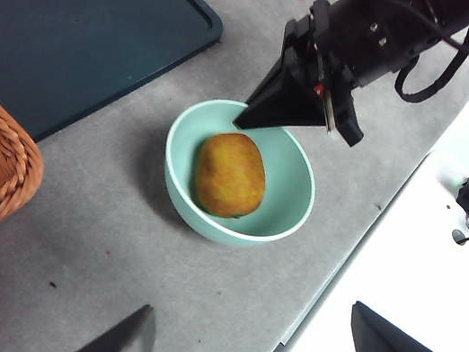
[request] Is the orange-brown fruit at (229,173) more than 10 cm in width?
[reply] No
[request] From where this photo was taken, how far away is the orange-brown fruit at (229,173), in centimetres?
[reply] 32.1 cm
